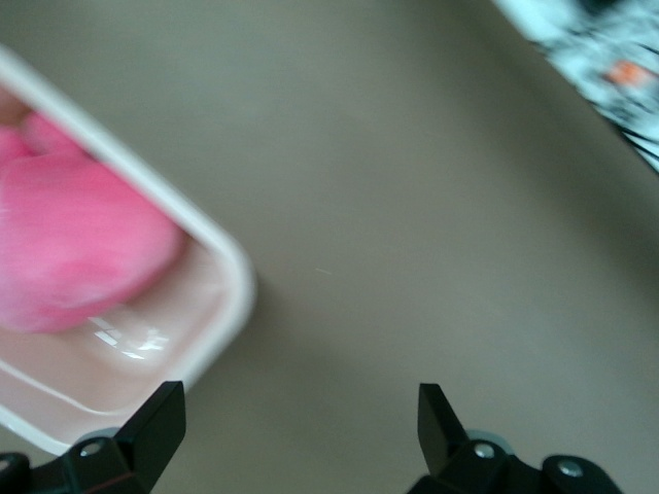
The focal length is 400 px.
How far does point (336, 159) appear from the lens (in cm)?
48.5

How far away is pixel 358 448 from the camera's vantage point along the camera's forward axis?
1.710ft

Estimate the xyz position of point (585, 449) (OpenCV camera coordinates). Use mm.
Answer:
(360, 286, 561)

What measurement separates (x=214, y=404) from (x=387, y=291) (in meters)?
0.26

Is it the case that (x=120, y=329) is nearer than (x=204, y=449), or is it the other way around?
(x=120, y=329)

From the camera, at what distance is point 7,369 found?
411 millimetres

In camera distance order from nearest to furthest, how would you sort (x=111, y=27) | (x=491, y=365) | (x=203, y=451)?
1. (x=111, y=27)
2. (x=203, y=451)
3. (x=491, y=365)

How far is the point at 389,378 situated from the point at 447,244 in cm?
18.9

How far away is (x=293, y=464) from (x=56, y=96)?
0.53 meters

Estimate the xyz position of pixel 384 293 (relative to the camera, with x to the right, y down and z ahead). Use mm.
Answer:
(67, 57, 507)

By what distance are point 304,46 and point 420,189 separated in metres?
0.22

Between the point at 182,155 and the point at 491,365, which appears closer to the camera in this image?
the point at 182,155

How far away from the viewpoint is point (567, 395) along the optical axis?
21.67 inches

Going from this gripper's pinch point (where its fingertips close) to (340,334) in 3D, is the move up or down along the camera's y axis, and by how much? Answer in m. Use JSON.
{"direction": "down", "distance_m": 0.050}

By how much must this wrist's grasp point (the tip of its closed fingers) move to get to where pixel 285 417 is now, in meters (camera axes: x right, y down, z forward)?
(-0.048, 0.156, 0.343)

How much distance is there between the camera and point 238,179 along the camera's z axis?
1.552 feet

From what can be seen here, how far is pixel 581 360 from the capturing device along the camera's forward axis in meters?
0.55

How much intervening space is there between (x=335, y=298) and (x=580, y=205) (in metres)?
0.35

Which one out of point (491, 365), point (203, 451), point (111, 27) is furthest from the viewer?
point (491, 365)

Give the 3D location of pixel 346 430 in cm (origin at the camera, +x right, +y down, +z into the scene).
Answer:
(1.9, 23.8, 51.7)

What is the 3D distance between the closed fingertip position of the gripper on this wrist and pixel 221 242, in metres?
0.21

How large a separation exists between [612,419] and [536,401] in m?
0.12

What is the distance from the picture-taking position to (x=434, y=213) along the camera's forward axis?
505 millimetres

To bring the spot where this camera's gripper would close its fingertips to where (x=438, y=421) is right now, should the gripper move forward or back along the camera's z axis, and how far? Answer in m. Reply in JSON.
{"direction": "back", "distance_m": 0.044}

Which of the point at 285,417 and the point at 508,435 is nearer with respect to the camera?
the point at 285,417

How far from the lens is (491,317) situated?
526 mm

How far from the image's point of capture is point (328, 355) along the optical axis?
0.51m
